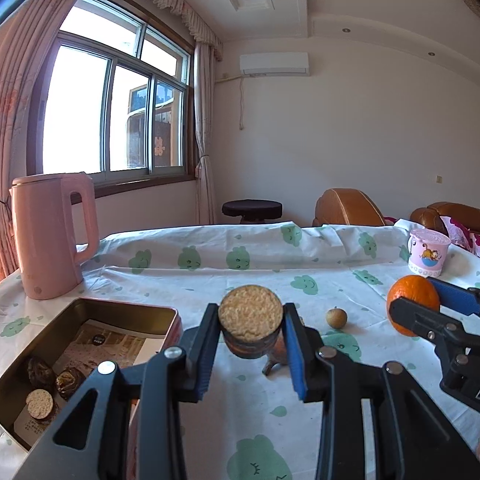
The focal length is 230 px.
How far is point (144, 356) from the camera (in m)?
0.205
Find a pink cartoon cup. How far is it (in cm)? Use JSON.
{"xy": [428, 245], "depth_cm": 35.4}
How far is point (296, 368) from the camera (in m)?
0.078
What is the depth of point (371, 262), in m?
0.438
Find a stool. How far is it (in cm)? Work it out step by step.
Pixel: (252, 211)
Edge pixels: (222, 211), (281, 211)
Span in pixels = 281 - 222 = 59 px
Real span ≈ 57.9 cm
Distance = focal length * real span / span in pixels = 230 * 57.9 / 59 = 225.7 cm
